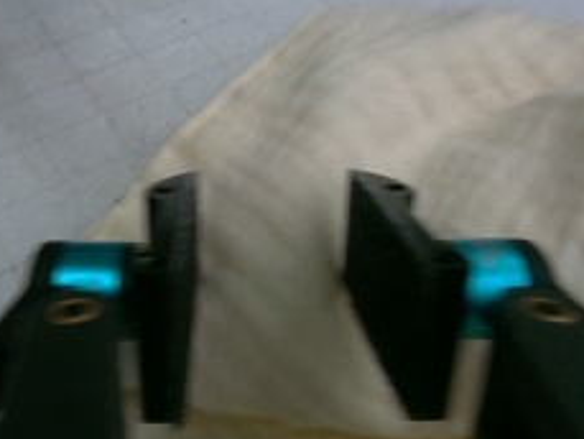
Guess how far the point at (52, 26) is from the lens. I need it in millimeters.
195 millimeters.
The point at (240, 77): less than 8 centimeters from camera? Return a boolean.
False
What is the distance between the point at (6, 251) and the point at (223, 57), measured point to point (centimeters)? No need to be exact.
10 centimeters.
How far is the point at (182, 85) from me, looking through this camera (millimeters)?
188 millimeters.
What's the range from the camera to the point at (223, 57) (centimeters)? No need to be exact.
20 centimeters.
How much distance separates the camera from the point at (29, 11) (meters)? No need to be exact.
0.20 meters.
